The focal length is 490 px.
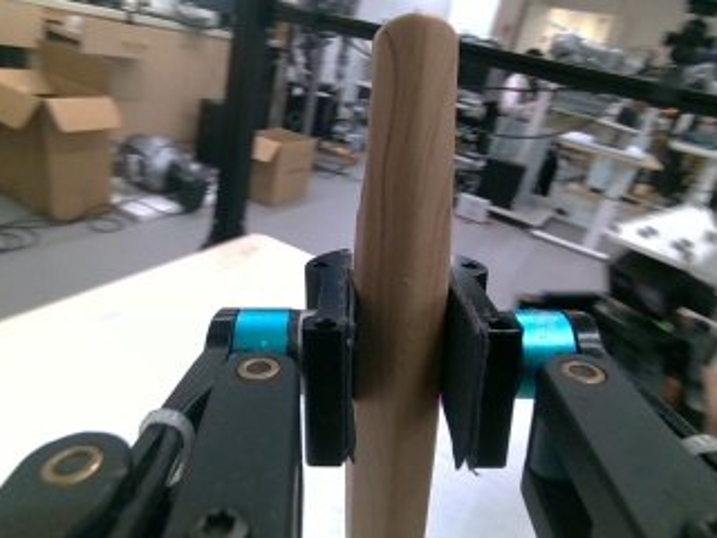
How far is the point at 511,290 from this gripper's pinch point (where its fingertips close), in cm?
235.6

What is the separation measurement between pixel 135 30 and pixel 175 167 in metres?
0.706

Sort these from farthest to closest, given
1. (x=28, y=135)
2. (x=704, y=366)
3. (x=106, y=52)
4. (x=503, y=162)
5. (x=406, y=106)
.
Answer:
1. (x=503, y=162)
2. (x=106, y=52)
3. (x=28, y=135)
4. (x=704, y=366)
5. (x=406, y=106)

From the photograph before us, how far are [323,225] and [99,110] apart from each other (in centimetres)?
116.6

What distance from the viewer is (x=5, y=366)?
1.336 ft

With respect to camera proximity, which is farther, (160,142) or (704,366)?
(160,142)

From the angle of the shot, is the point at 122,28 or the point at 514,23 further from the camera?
the point at 514,23

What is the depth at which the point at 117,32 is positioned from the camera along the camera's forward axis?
2243 mm

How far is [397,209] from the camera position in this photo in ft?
0.286

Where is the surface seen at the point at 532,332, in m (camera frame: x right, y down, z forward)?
(0.029, 0.011, 0.082)

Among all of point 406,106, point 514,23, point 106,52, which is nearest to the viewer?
point 406,106

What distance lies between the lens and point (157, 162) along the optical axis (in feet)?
7.469

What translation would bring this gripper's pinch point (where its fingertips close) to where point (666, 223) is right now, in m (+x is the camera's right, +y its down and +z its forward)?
(0.179, -0.034, 0.184)

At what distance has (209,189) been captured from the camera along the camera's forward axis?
2366 mm

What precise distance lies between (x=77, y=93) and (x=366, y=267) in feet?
7.767

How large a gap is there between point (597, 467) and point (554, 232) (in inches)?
141.01

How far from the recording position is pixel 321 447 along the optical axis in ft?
0.270

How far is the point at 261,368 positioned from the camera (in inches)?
2.85

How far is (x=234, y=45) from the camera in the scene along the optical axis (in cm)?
126.6

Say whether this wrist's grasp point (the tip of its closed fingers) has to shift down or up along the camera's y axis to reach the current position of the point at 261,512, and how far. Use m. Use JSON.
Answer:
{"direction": "down", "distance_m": 0.018}

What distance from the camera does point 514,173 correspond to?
325.6 cm

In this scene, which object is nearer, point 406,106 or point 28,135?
point 406,106

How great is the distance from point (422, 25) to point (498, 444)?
72 millimetres

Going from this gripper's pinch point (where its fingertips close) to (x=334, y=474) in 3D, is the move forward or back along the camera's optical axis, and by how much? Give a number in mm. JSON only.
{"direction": "forward", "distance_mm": 274}

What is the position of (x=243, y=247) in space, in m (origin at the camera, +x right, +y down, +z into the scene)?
(-0.174, -0.032, 0.728)

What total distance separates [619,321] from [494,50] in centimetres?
89.9

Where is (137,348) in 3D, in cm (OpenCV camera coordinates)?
(-21.5, 7.8, 46.6)
